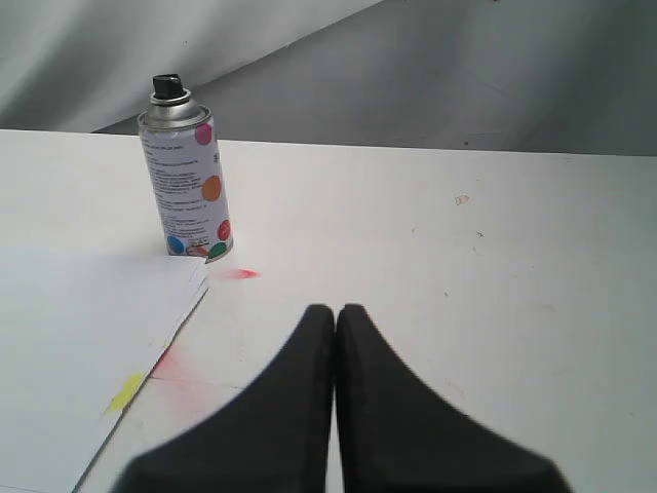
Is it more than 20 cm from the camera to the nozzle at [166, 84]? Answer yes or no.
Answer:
yes
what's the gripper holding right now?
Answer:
nothing, it's empty
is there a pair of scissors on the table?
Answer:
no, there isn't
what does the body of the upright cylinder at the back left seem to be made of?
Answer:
metal
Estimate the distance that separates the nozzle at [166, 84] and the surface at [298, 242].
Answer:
18.4 cm
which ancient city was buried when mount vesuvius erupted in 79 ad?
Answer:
pompeii was buried under ash, along with nearby towns like herculaneum.
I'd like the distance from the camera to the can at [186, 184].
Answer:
42.2 cm
